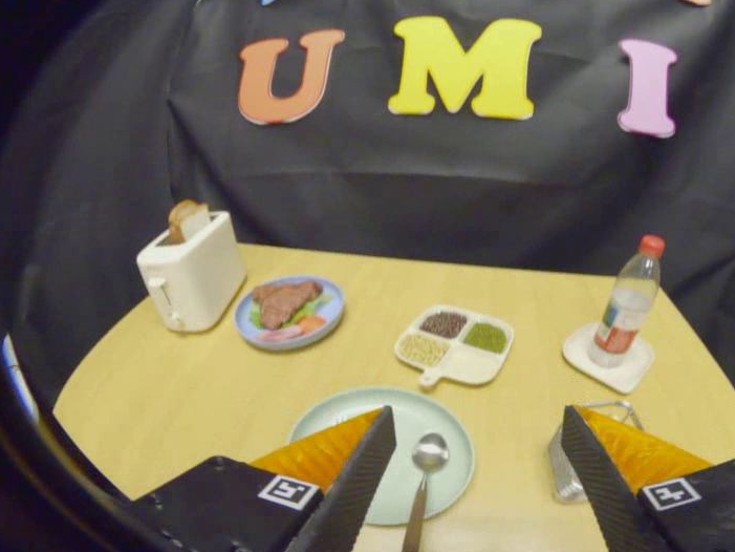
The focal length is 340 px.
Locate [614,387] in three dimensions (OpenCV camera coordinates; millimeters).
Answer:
(315, 184, 341)

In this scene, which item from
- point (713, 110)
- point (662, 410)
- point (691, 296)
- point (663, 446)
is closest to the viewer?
point (663, 446)

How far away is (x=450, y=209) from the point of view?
2.539 feet

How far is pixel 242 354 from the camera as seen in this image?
1.695 feet

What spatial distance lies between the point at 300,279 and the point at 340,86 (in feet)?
1.722

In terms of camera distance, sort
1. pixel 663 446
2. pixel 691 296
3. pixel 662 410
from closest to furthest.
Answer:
pixel 663 446, pixel 662 410, pixel 691 296

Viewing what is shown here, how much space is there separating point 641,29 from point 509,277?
817mm

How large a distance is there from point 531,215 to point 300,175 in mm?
598

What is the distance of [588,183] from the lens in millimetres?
633

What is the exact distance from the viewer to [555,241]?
728mm

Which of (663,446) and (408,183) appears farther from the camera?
(408,183)

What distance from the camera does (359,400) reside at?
400 mm

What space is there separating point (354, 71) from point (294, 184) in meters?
0.358

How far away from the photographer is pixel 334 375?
46.8cm

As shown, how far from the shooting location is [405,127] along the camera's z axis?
715 millimetres

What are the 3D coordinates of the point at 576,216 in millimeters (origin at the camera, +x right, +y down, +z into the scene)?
(487, -165, 681)

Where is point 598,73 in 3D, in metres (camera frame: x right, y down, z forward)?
(0.469, -0.546, 0.500)

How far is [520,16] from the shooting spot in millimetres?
496

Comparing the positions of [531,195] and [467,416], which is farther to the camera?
[531,195]

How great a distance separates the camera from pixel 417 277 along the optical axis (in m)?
0.693

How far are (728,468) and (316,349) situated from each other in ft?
1.705

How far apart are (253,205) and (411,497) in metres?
0.883

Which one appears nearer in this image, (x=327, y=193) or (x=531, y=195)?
(x=531, y=195)
